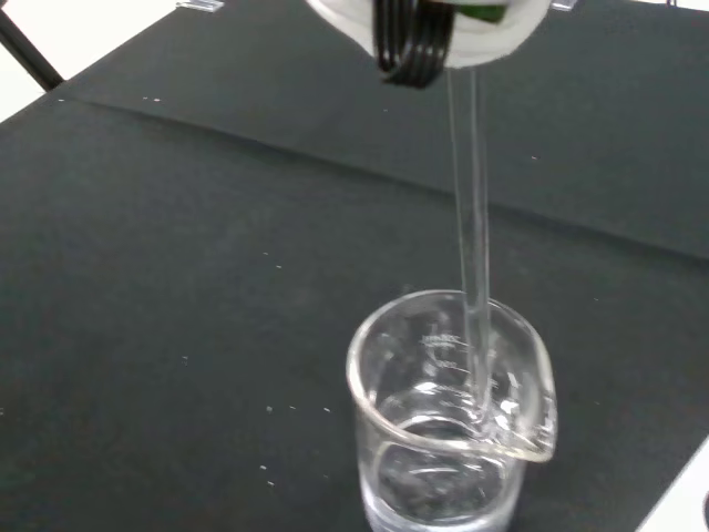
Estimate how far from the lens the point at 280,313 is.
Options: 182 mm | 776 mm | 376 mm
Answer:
376 mm
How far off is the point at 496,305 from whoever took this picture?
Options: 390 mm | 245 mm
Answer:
245 mm
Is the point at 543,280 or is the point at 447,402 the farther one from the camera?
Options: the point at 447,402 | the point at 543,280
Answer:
the point at 543,280
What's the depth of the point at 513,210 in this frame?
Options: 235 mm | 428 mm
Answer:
428 mm
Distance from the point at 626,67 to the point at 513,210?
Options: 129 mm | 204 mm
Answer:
204 mm
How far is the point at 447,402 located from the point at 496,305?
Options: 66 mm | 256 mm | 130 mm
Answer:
66 mm
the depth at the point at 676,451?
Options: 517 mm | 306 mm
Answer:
306 mm
